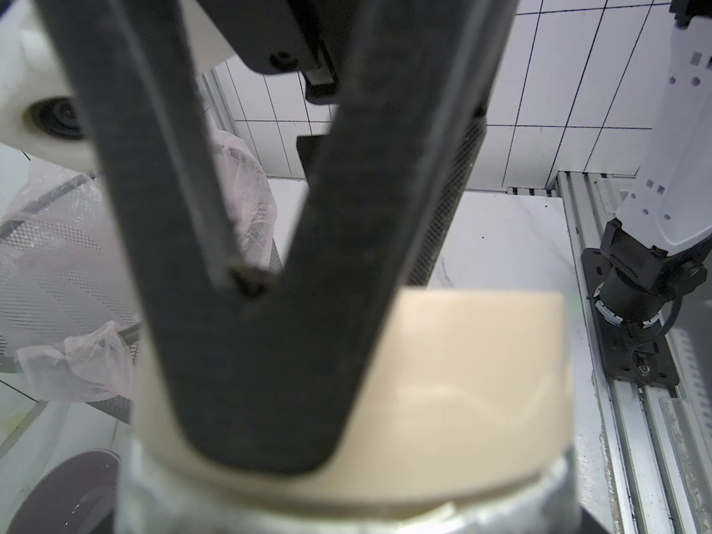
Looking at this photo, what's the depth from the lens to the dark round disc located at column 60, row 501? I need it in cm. 35.1 centimeters.
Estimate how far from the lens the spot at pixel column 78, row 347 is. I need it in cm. 17.9 centimeters.
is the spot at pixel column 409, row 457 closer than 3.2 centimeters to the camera No.
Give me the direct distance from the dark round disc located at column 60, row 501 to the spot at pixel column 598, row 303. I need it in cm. 65.8 centimeters.
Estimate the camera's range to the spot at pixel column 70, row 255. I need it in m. 0.307 meters.
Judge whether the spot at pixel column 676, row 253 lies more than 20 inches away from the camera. No.
